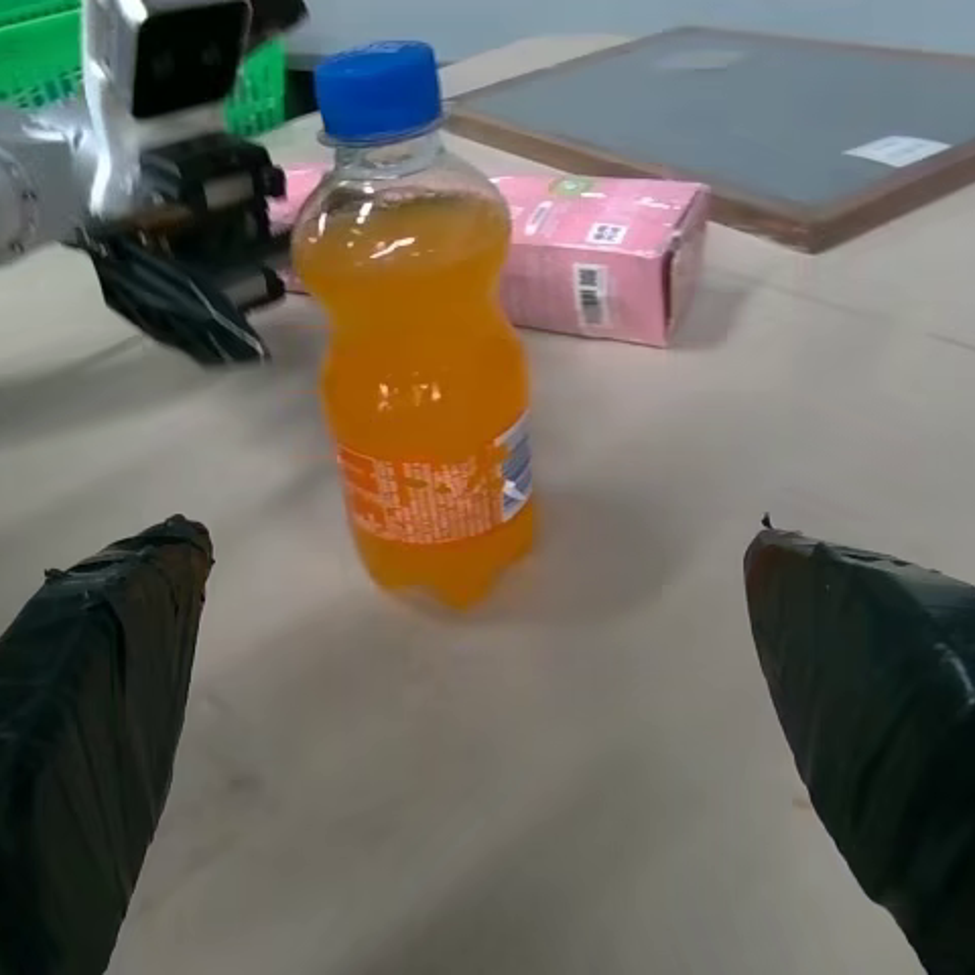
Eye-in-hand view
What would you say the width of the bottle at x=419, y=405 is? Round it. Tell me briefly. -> The bottle at x=419, y=405 is roughly 5 centimeters across.
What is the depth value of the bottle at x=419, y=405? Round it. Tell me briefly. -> From the lens, the bottle at x=419, y=405 is about 21 centimeters away.
